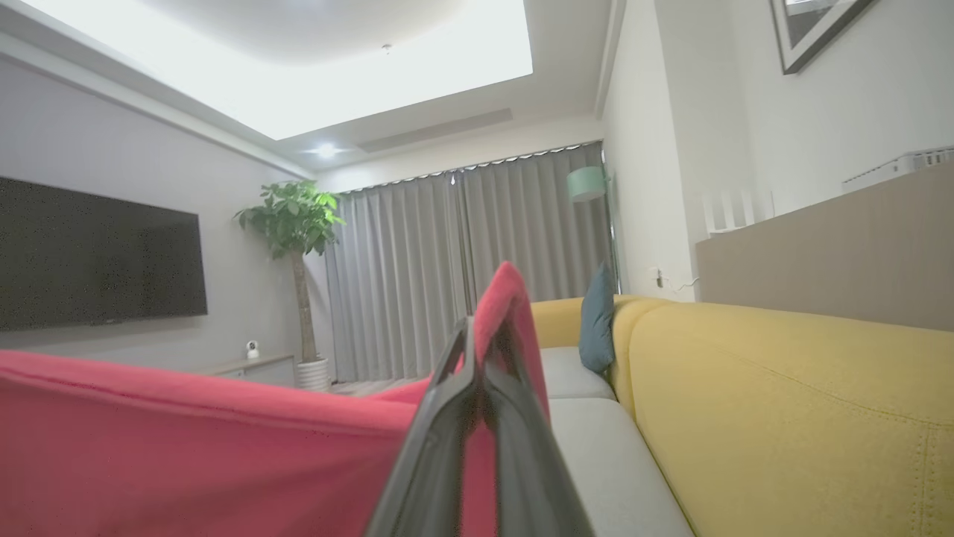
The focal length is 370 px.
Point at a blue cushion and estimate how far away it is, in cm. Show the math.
Pixel: (599, 321)
Endpoints: (596, 272), (596, 373)
Apparent span = 373 - 272 = 101 px
Actual span ≈ 45.8 cm
Depth = focal length · actual span / apparent span = 370 · 45.8 / 101 = 167.8 cm
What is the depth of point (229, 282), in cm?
280.9
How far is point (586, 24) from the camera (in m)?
2.29
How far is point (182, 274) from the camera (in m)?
2.35
